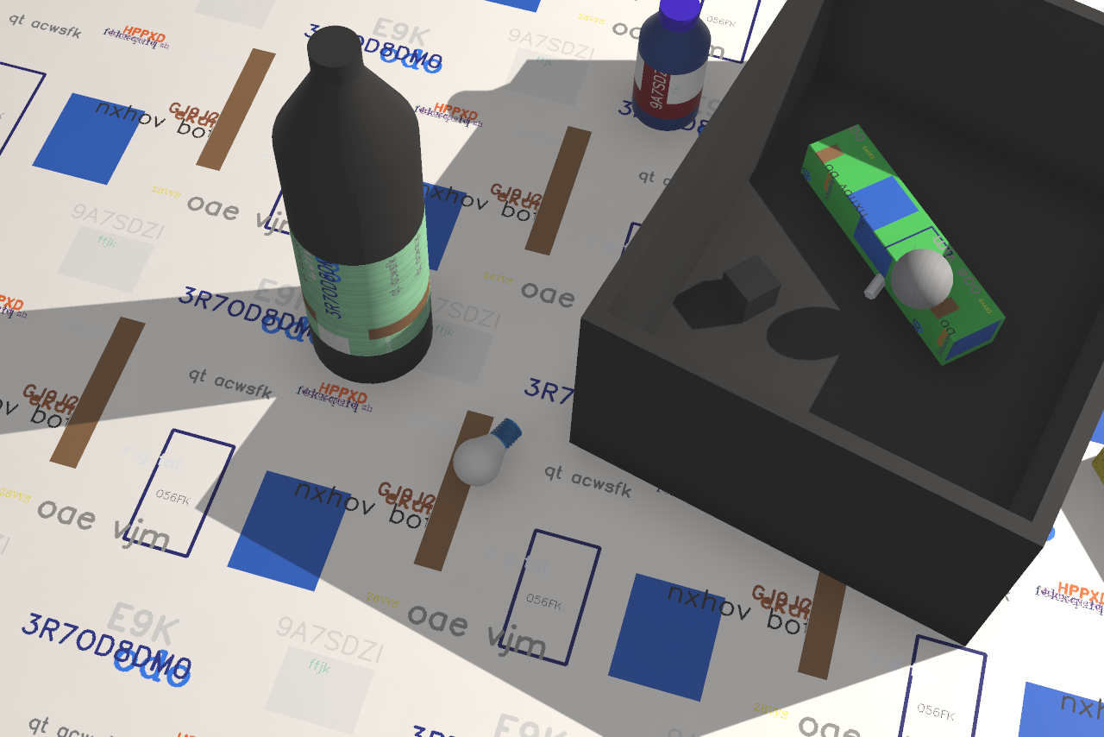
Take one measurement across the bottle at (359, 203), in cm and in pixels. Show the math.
Physical size ≈ 8.5 cm
Opposite edges: (287, 218), (423, 190)
Size in the image = sqrt((423 - 287)^2 + (218 - 190)^2) = 139 px
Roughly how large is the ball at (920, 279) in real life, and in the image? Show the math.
Physical size ≈ 4.2 cm
Opposite edges: (891, 279), (952, 279)
Size in the image = 952 - 891 = 61 px
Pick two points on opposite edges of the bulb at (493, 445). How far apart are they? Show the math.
Physical size ≈ 5.5 cm
Opposite edges: (460, 478), (515, 424)
Size in the image = sqrt((515 - 460)^2 + (478 - 424)^2) = 77 px
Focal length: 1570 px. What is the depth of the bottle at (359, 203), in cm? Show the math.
Distance = focal length * physical size / size in the image = 1570 * 8.5 / 139 = 96.0 cm
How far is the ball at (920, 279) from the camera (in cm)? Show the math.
Distance = focal length * physical size / size in the image = 1570 * 4.2 / 61 = 108.1 cm
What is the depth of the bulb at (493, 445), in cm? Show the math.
Distance = focal length * physical size / size in the image = 1570 * 5.5 / 77 = 112.1 cm
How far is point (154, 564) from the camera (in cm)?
104.9
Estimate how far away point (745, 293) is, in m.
1.129
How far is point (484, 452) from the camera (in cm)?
106.2
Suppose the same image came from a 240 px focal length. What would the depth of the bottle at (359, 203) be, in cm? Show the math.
Distance = focal length * physical size / size in the image = 240 * 8.5 / 139 = 14.7 cm
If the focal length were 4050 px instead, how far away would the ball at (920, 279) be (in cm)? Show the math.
Distance = focal length * physical size / size in the image = 4050 * 4.2 / 61 = 278.9 cm
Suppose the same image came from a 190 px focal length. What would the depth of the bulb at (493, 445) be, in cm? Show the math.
Distance = focal length * physical size / size in the image = 190 * 5.5 / 77 = 13.6 cm
